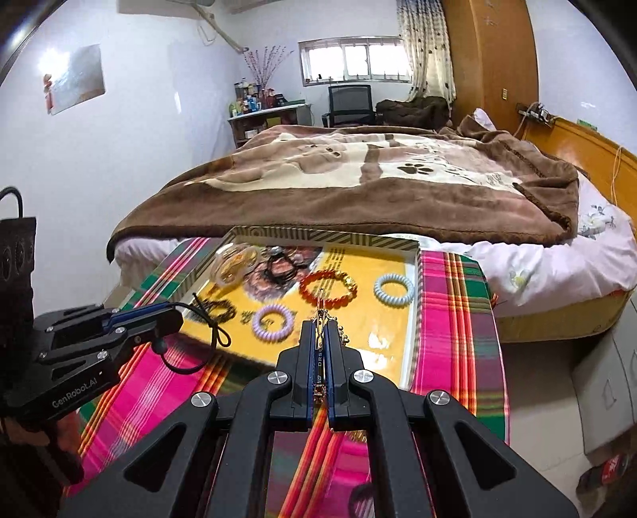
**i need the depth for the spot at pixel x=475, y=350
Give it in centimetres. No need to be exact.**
23 centimetres

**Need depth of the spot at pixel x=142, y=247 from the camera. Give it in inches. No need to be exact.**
22 inches

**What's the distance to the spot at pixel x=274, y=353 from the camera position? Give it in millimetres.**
264 millimetres

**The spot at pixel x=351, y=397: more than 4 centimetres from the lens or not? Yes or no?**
Yes

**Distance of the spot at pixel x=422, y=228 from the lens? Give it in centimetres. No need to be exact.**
51 centimetres

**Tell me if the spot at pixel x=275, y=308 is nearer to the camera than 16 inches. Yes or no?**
Yes

